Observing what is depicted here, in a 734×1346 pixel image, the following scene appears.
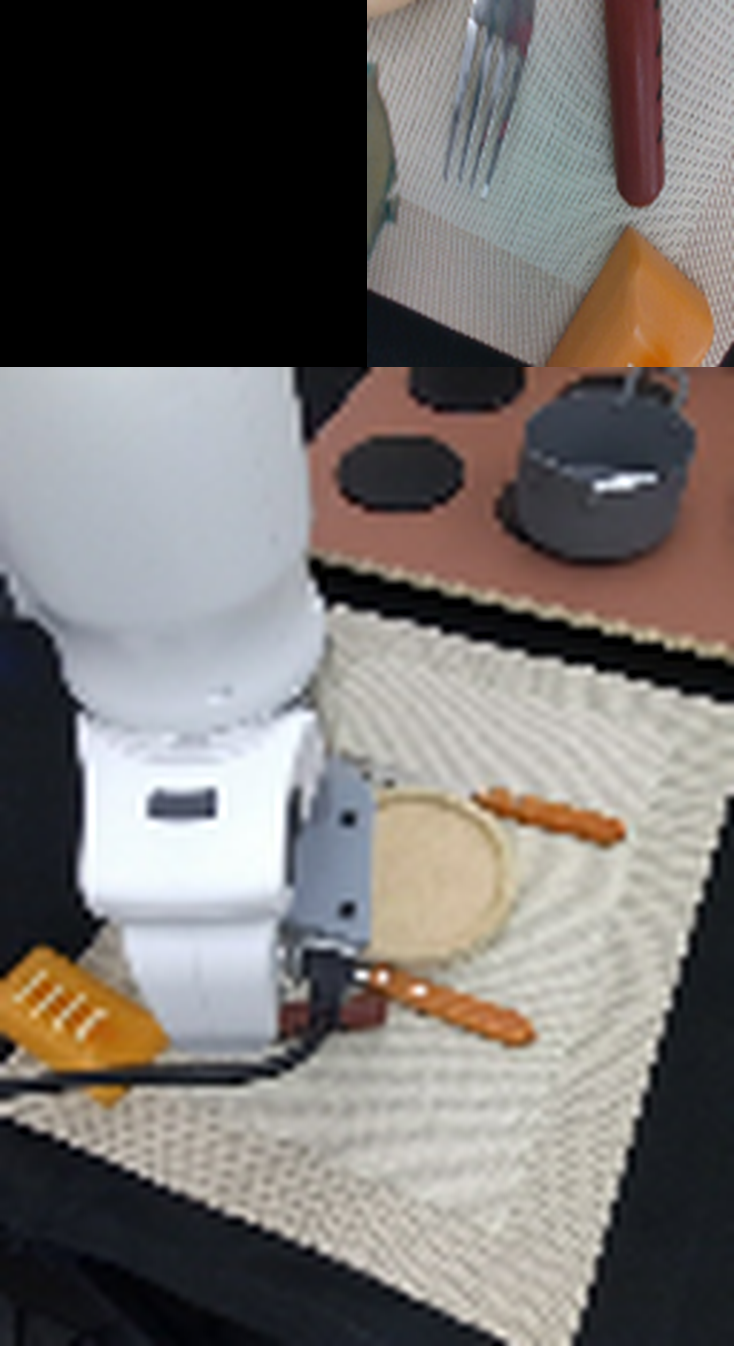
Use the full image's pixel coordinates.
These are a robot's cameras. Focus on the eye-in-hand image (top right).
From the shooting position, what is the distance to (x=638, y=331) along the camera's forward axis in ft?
0.463

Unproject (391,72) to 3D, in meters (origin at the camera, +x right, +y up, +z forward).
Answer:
(-0.060, 0.032, 0.132)

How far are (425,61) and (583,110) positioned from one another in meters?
0.063

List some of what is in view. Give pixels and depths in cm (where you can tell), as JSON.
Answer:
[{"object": "fork", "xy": [488, 90], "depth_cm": 13.7}, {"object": "sausage", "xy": [634, 101]}]

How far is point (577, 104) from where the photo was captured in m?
0.144

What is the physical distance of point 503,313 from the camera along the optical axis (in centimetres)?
16.6

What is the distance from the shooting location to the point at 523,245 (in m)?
0.159

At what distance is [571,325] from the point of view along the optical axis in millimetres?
166

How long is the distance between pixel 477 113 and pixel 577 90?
0.134ft

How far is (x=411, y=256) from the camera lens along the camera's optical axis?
0.157 metres

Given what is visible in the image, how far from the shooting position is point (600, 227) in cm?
16.0

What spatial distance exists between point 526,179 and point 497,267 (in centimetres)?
3.4

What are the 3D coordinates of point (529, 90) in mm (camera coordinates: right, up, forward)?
(-9, 29, 141)

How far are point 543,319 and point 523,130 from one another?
7.0 cm

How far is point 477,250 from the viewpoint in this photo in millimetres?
158
